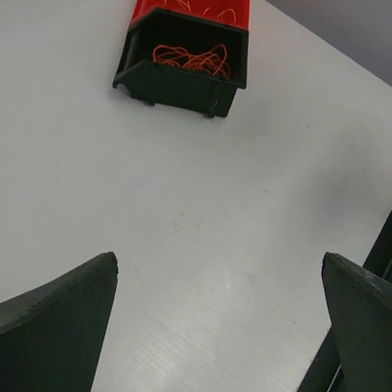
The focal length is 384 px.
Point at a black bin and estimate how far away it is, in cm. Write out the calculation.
Pixel: (182, 84)
Endpoints: (173, 105), (197, 18)
Size in pixels = sqrt((197 - 173)^2 + (105 - 18)^2) = 90 px
Actual size ≈ 13.5 cm
Depth = focal length * actual size / size in pixels = 384 * 13.5 / 90 = 57.6 cm
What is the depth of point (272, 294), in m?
0.47
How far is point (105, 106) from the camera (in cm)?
54.1
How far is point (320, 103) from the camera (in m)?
0.65
